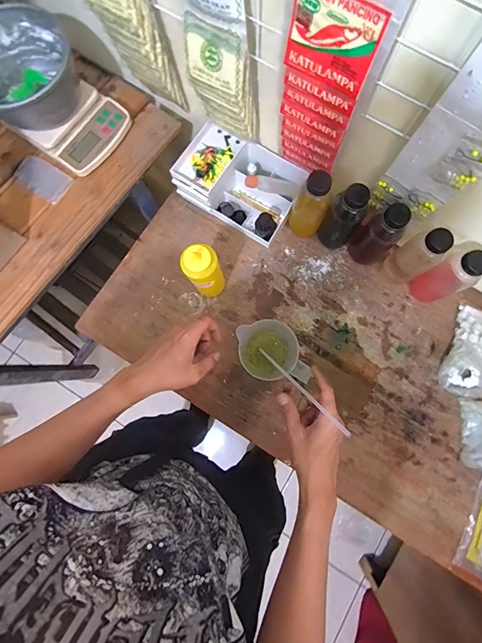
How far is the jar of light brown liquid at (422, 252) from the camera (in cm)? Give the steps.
Endpoints: (387, 275), (451, 232)
Actual size ≈ 14.2 cm
Size in pixels = sqrt((451 - 387)^2 + (275 - 232)^2) = 77 px
Focal length ≈ 350 px
Distance = focal length * actual size / size in pixels = 350 * 14.2 / 77 = 64.5 cm
